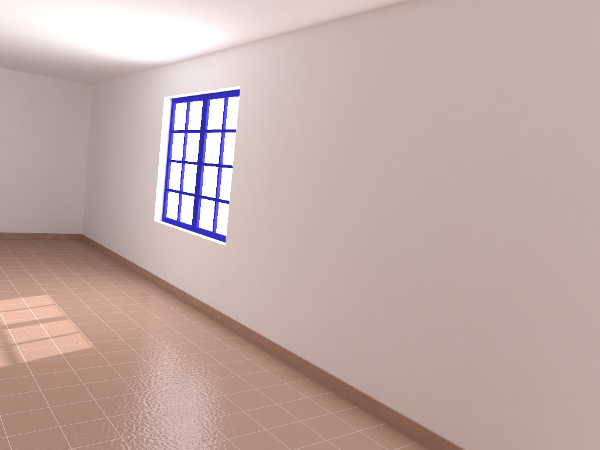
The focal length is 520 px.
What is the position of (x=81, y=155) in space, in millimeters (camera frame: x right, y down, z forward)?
(-3501, -1114, 8335)

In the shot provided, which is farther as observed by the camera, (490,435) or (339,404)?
(339,404)

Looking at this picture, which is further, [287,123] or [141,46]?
[141,46]

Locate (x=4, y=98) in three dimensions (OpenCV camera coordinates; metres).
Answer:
(-4.32, -1.84, 7.59)

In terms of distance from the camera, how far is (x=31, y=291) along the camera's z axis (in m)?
5.12

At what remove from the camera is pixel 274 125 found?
13.6ft

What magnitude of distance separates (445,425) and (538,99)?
1.73m

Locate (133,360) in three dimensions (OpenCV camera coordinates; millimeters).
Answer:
(-1164, 950, 3641)

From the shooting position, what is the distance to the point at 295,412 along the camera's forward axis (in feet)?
10.2

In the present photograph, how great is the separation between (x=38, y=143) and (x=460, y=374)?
24.3ft

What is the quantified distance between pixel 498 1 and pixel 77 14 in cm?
323

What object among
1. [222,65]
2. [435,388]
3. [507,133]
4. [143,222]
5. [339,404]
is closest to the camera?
[507,133]

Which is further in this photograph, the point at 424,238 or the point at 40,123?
the point at 40,123

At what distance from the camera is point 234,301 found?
457cm

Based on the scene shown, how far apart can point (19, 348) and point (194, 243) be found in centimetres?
196

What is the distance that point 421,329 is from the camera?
293 cm

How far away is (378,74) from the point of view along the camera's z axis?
3.26 m

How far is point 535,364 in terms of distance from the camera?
7.87ft

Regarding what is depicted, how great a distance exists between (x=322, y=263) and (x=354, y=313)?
450mm

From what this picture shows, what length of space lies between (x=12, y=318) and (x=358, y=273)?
9.57 feet

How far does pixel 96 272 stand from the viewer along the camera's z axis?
6.24m

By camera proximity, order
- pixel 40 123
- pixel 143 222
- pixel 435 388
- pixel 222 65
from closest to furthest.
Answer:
pixel 435 388 → pixel 222 65 → pixel 143 222 → pixel 40 123

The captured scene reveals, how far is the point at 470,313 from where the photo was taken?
8.78 feet
